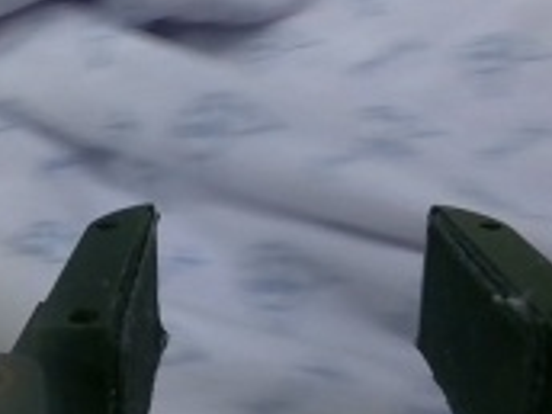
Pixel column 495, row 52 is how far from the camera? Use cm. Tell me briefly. Roughly 25.8 centimetres from the viewpoint.
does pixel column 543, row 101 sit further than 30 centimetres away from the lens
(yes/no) No
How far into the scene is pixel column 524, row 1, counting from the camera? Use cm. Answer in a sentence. Its depth is about 27.5 centimetres.
